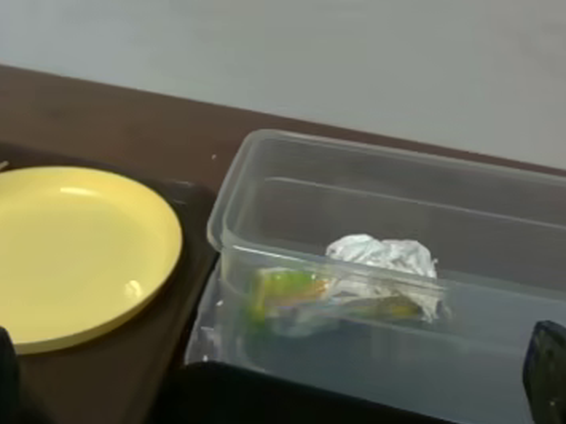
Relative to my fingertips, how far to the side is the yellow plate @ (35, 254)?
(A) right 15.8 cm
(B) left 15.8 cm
B
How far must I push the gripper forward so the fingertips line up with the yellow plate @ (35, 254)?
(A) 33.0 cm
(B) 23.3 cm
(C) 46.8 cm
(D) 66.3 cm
B
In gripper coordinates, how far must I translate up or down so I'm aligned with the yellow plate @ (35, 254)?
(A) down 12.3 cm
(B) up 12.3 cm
A
